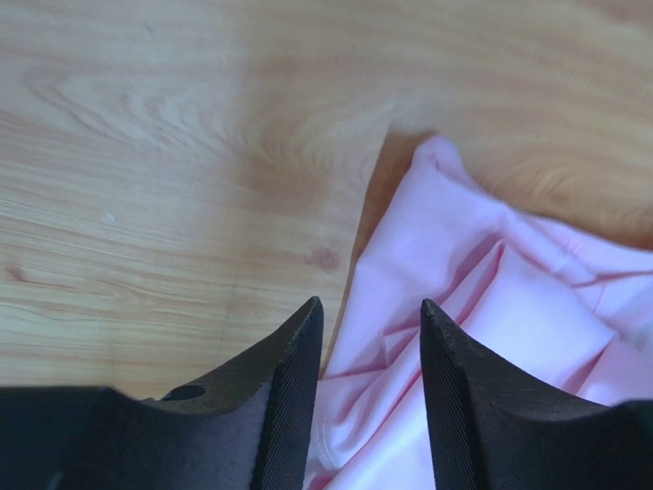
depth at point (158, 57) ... 173 millimeters
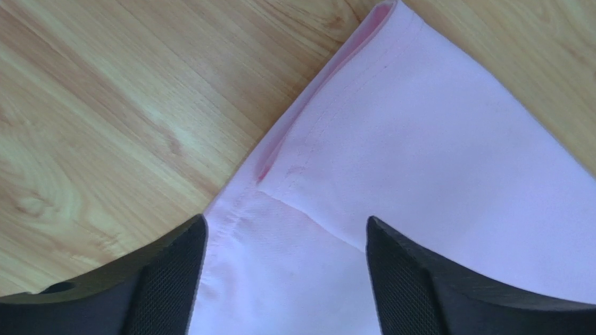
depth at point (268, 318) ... 244 millimeters
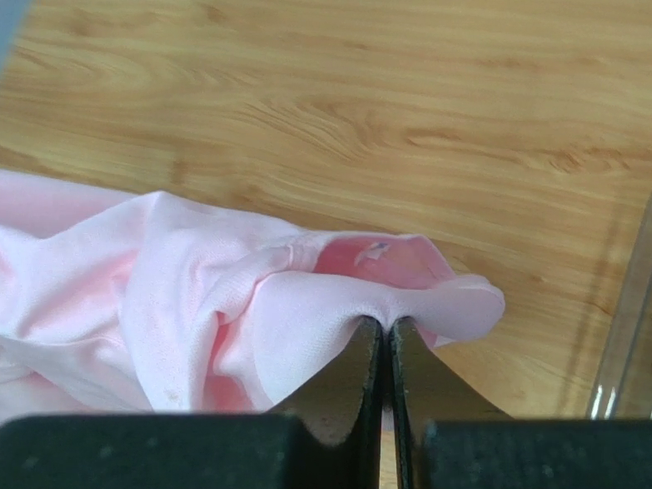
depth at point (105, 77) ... 637 millimeters
